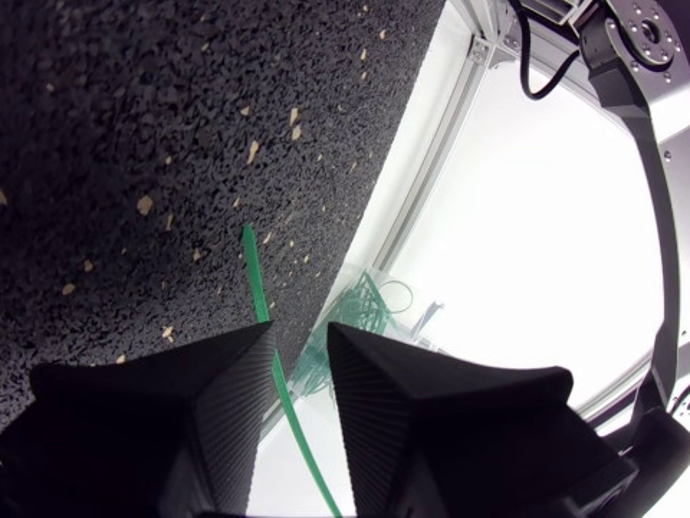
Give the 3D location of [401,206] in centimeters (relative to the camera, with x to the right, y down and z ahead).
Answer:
(11.6, -10.5, 65.1)

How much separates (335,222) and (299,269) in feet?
0.134

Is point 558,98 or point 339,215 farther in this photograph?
point 558,98

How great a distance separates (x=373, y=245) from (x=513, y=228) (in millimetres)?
295

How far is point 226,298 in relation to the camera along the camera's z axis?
134mm

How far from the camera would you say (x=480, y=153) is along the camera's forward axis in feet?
1.837

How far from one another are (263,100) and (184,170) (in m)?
0.031

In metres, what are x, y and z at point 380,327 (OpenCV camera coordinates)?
(0.056, 0.106, 0.498)

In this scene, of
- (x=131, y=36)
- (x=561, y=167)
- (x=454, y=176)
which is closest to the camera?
(x=131, y=36)

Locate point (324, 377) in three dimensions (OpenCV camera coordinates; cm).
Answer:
(-2.8, 17.9, 47.1)

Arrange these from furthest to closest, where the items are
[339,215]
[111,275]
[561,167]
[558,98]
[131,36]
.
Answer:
[561,167]
[558,98]
[339,215]
[111,275]
[131,36]

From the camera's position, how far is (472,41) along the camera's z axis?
40.7cm

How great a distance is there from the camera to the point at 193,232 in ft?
0.291

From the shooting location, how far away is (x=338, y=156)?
0.519ft

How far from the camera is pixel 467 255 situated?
0.674m

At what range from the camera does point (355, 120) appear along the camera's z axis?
15.1 cm

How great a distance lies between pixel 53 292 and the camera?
5.0 cm

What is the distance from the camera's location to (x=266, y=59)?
7.2 cm

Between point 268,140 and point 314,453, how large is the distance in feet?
2.150

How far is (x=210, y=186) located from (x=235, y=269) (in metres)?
0.049

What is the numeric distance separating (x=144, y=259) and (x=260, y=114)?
0.052m

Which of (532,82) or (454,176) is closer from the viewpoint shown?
(532,82)

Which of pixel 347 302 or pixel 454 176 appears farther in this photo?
pixel 454 176
